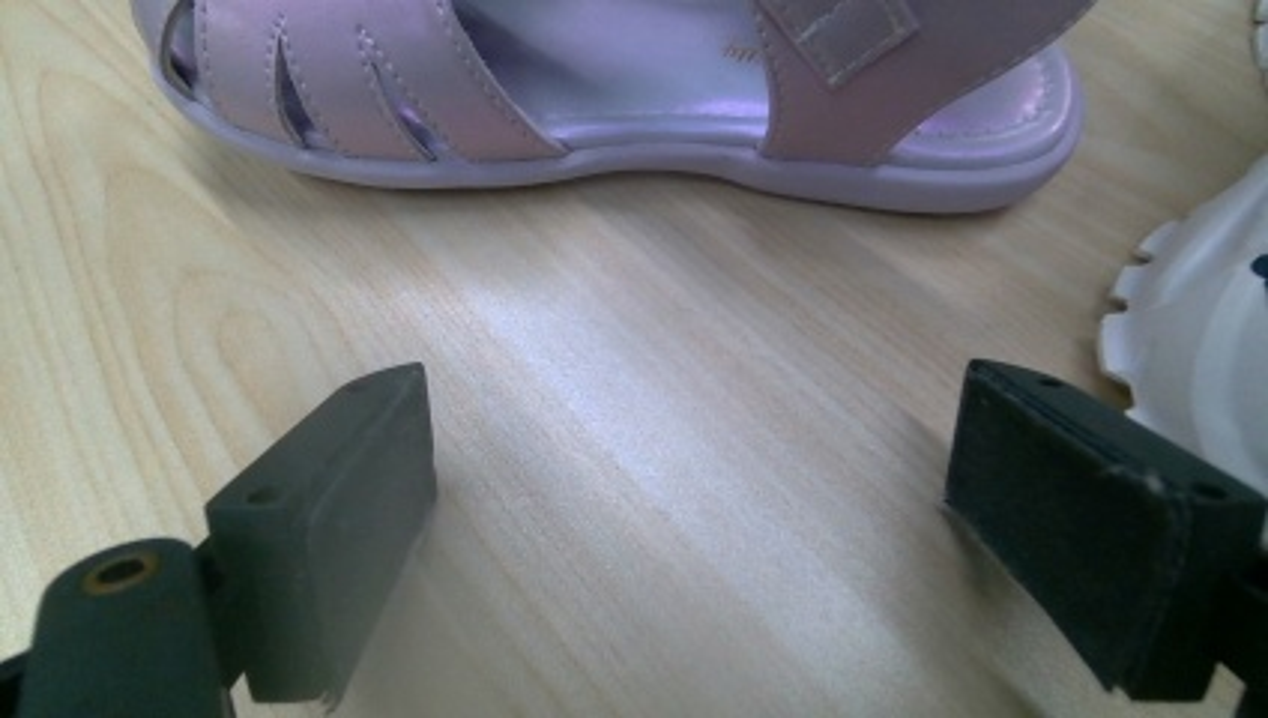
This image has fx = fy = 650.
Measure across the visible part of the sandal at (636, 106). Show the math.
Real span ≈ 17.1 cm
Endpoints: (177, 106), (1081, 106)
Span in pixels = 1081 - 177 = 904 px
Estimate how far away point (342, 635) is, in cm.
6.7
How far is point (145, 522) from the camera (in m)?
0.100
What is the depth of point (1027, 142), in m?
0.117
